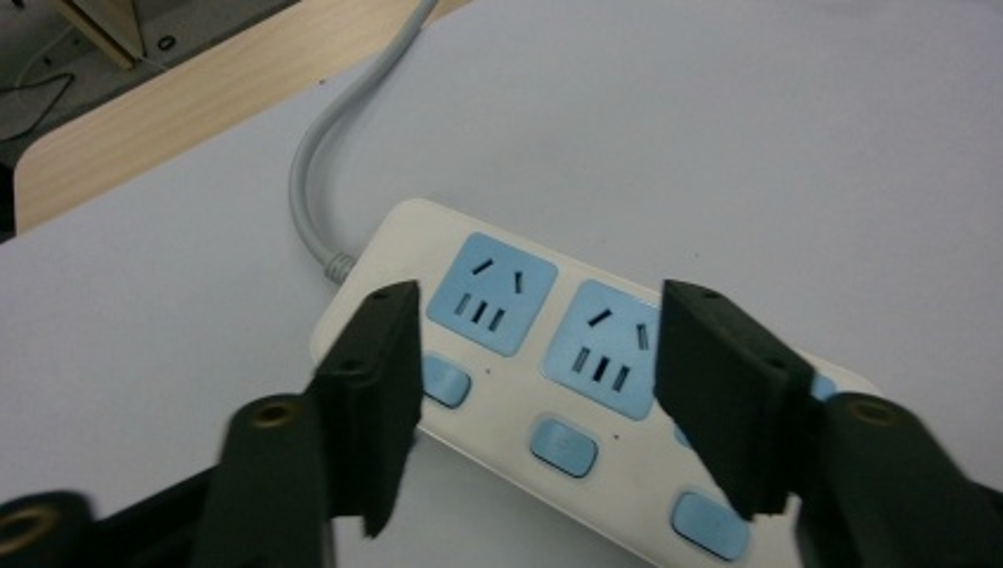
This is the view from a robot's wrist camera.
What is the length of the blue switch at <561, 446> at its widest or tallest, whichever is longer? I need it in cm.
=> Around 1.8cm
How wide should I open the fingers to get around the blue switch at <561, 446>? I need it in cm.
=> Around 1.1cm
